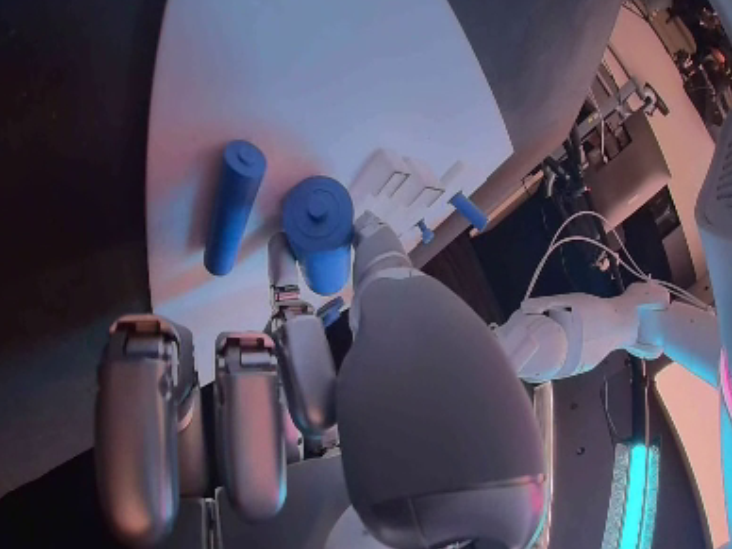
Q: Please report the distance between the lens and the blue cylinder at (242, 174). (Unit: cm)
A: approx. 6.8 cm
